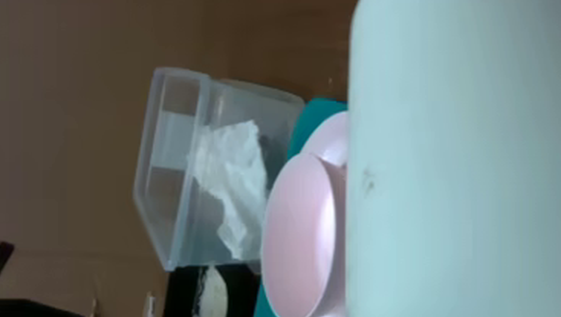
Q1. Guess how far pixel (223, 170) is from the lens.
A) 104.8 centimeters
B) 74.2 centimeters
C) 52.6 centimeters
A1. C

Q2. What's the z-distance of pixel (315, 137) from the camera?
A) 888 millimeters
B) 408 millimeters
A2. B

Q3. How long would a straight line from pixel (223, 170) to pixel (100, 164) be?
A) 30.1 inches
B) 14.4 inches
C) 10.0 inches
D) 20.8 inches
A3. D

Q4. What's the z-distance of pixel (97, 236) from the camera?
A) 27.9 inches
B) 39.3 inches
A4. B

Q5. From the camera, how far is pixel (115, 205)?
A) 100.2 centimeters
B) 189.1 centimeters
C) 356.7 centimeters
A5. A

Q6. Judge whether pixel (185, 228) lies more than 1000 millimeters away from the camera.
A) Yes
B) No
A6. B

